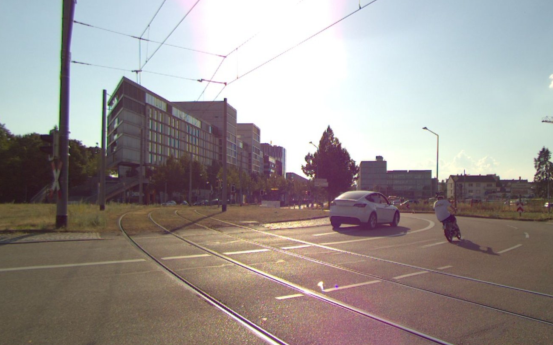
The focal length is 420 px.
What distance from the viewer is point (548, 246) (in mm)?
11773

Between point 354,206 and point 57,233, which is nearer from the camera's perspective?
point 57,233

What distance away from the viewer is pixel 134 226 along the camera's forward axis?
15.8 metres

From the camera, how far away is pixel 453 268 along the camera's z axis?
8011 mm

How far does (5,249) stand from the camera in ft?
32.4

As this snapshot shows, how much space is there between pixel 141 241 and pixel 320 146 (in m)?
67.4

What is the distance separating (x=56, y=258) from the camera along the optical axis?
29.0 feet

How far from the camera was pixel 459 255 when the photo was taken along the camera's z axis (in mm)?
9688

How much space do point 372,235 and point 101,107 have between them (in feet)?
81.9

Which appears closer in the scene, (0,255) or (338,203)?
(0,255)

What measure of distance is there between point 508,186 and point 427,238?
88.5 feet

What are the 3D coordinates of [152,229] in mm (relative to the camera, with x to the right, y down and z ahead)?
(-4221, 1884, 14759)

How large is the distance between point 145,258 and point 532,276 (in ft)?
24.9

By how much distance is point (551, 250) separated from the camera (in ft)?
35.5

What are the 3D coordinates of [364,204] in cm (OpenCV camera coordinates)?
(370, 128, 1720)

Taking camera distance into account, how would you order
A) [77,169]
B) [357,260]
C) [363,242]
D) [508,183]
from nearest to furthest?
1. [357,260]
2. [363,242]
3. [508,183]
4. [77,169]

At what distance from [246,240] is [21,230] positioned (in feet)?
22.4

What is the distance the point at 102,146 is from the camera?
105 ft

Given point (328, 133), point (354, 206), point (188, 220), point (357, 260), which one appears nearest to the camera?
point (357, 260)

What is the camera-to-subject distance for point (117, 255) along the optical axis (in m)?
9.23

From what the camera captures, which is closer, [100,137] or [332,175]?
[100,137]

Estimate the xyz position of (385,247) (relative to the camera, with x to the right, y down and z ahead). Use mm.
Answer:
(2906, 1928, 10949)

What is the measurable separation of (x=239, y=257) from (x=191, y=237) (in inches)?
139
